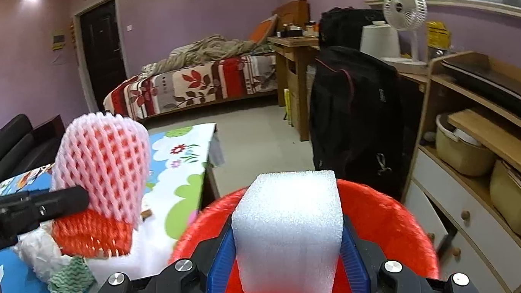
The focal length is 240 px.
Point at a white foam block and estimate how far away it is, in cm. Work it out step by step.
Pixel: (287, 222)
Endpoints: (234, 236), (341, 236)
Span in the image = 341 − 234 = 107 px
True span ≈ 4.9 cm
Depth = focal length × true span ÷ span in the image = 240 × 4.9 ÷ 107 = 11.0 cm
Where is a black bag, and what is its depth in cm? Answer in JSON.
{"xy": [355, 103], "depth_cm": 63.1}
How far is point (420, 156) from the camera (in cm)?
60.4
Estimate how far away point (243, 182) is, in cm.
139.4
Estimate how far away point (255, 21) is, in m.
3.137
